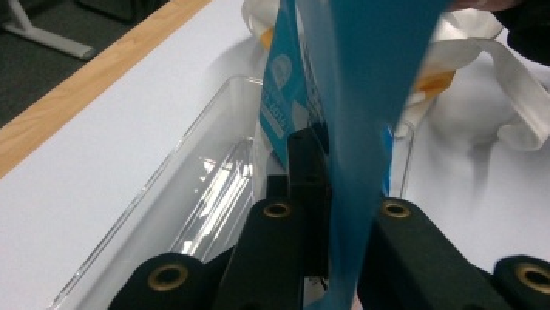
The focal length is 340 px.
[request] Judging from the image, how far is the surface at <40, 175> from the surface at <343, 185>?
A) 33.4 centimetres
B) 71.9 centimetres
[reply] A
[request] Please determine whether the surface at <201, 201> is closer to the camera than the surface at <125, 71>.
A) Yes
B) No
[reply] A
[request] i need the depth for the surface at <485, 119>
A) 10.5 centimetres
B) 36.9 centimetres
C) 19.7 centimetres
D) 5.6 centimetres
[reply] B
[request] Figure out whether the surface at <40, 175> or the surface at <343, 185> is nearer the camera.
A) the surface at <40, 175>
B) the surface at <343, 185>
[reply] B
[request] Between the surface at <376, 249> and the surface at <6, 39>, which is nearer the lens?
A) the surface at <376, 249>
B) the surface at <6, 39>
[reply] A
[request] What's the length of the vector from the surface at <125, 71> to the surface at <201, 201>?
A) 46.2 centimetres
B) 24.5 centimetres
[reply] B
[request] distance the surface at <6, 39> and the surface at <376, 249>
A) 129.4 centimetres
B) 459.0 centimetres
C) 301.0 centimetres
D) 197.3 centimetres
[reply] D
